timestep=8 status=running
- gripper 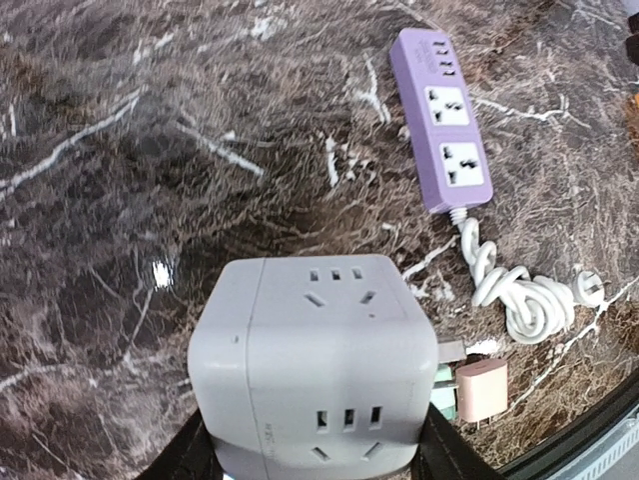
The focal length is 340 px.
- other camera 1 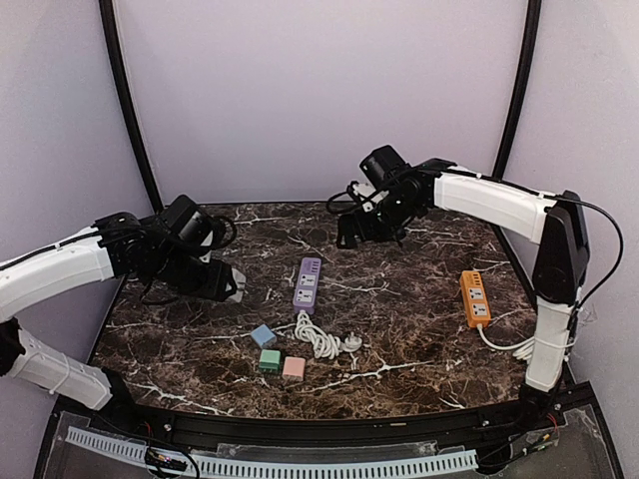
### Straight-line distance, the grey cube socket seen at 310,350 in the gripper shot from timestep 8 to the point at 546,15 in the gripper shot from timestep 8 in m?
0.51

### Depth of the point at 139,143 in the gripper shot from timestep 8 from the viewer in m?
0.25

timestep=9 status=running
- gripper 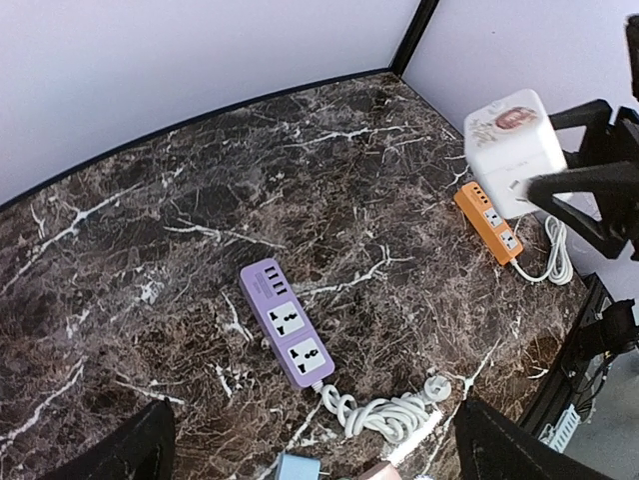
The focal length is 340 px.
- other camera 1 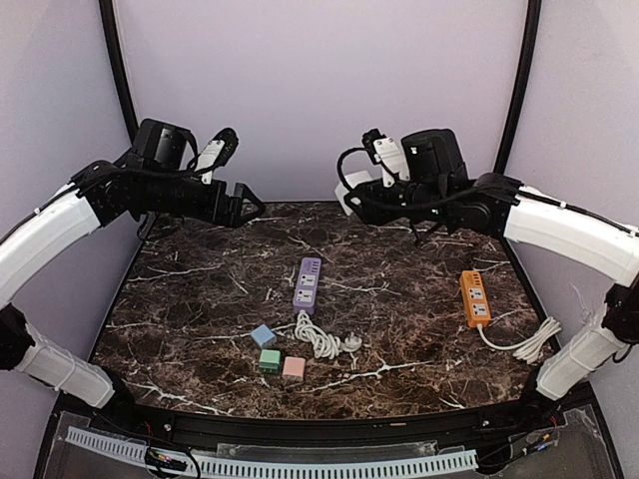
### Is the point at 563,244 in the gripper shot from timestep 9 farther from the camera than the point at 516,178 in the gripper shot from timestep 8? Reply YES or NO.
YES

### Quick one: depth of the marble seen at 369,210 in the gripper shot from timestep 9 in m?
0.53

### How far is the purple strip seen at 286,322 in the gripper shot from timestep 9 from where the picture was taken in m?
0.39

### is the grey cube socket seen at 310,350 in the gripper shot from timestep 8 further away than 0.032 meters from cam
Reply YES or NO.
YES

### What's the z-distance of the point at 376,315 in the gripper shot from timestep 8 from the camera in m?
0.08

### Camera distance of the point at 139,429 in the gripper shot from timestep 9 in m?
0.07

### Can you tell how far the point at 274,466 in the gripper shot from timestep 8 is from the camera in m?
0.08

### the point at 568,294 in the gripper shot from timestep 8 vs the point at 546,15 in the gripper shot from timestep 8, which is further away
point at 546,15 in the gripper shot from timestep 8

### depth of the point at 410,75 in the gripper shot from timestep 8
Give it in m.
0.24

